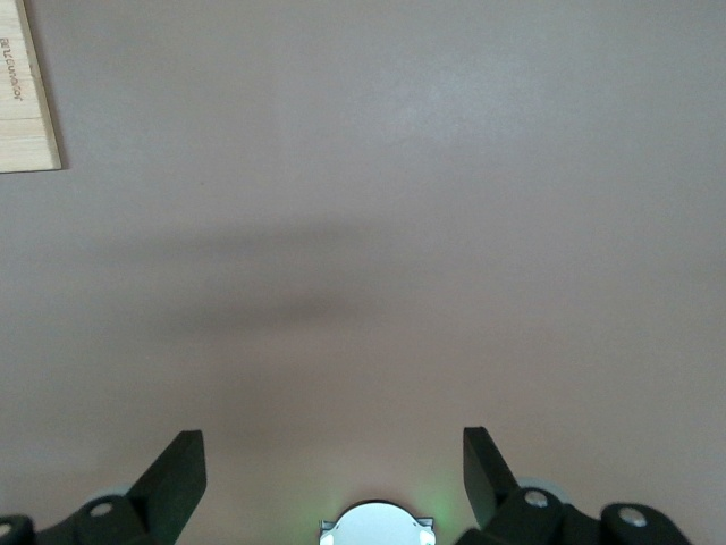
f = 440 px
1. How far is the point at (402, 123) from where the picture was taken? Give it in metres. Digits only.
0.563
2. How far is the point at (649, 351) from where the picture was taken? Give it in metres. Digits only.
0.635
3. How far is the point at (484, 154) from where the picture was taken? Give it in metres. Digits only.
0.571
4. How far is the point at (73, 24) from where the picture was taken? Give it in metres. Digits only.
0.541
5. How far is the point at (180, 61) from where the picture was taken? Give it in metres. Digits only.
0.550
